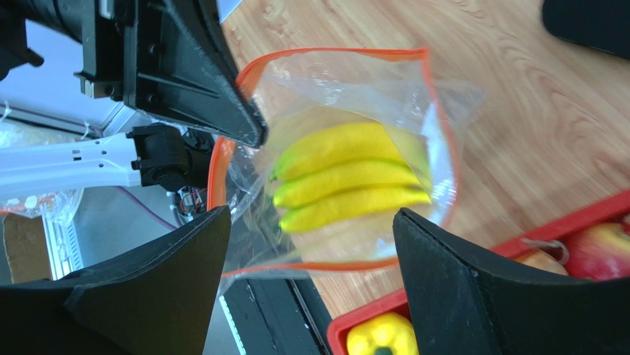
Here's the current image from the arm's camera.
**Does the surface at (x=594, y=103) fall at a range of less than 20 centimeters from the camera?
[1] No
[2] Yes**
[1]

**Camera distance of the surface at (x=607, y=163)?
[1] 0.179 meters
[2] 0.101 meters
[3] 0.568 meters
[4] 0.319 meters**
[4]

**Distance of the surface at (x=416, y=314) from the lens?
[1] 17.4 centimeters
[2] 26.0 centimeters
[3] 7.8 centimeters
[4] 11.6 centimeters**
[4]

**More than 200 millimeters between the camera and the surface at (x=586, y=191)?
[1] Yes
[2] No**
[1]

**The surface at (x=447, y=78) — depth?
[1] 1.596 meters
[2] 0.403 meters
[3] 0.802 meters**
[2]

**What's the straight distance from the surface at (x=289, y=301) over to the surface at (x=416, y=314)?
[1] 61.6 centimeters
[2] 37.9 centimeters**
[2]

